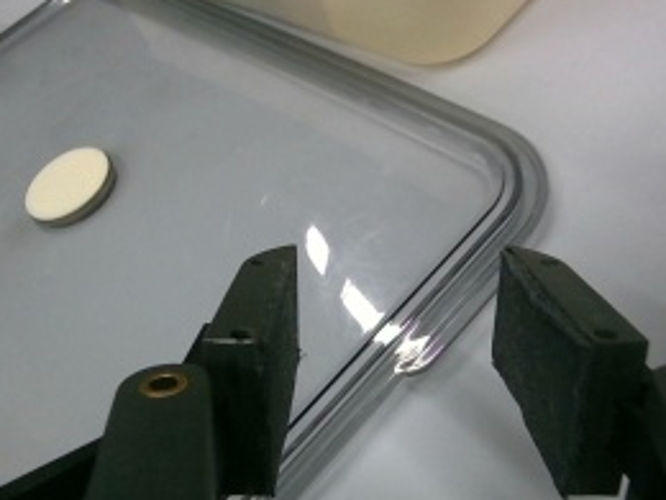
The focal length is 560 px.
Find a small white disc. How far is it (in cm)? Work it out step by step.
Pixel: (75, 178)
Endpoints: (38, 219), (104, 154)
Span in the image = sqrt((104 - 38)**2 + (219 - 154)**2) = 93 px
True span ~ 3.4 cm
Depth = focal length * true span / span in the image = 560 * 3.4 / 93 = 20.5 cm
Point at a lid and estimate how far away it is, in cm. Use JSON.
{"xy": [275, 147], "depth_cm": 19.6}
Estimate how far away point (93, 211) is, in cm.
20.2
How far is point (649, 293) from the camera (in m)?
0.133
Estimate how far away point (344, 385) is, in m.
0.137
